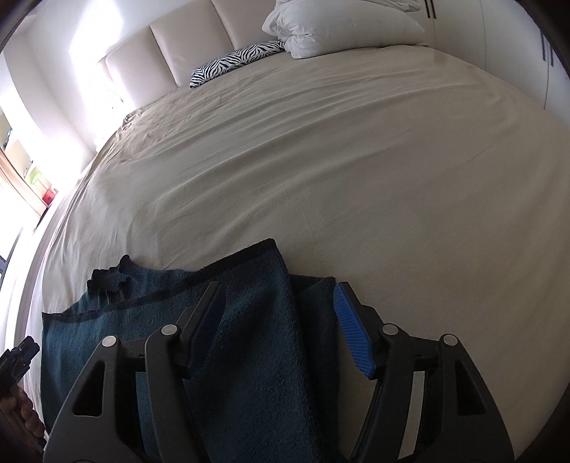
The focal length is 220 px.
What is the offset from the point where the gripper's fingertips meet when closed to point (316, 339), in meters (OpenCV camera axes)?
(0.023, 0.035, 0.000)

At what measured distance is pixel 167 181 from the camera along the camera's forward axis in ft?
1.105

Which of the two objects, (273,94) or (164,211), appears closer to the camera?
(164,211)

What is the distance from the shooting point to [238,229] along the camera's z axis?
22.0 centimetres

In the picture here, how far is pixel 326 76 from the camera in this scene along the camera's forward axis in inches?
17.55

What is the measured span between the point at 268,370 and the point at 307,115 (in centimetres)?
34.6

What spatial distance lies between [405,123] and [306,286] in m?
0.257

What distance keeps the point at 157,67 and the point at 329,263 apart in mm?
1610

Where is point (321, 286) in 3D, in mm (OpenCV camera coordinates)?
(30, 41, 151)

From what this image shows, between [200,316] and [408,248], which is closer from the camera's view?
[200,316]

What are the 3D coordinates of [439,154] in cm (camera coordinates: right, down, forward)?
(18.5, -8.7, 19.6)

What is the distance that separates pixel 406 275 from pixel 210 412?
0.175m

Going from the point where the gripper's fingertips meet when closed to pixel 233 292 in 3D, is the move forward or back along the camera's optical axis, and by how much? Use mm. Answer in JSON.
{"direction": "forward", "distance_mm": 37}

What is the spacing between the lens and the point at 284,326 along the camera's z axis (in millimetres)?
136

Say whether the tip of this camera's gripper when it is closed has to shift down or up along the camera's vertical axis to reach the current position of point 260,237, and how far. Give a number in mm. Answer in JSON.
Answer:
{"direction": "up", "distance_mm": 28}

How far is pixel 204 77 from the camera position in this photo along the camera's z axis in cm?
95.0

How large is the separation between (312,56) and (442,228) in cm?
79.9

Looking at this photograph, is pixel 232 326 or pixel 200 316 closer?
pixel 200 316

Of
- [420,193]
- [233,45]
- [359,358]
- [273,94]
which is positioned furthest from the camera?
[233,45]

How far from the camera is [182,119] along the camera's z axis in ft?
2.012

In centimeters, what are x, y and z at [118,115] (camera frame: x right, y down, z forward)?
(-129.9, -91.1, 124.4)

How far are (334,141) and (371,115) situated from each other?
0.085 m

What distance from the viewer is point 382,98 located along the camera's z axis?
29.8cm

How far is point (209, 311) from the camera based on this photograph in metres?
0.090

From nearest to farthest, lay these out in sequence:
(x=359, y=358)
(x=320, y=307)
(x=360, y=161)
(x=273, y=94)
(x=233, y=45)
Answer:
(x=359, y=358)
(x=320, y=307)
(x=360, y=161)
(x=273, y=94)
(x=233, y=45)

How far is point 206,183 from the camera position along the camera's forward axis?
0.937 ft

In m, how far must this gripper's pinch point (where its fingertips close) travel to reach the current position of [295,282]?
0.035
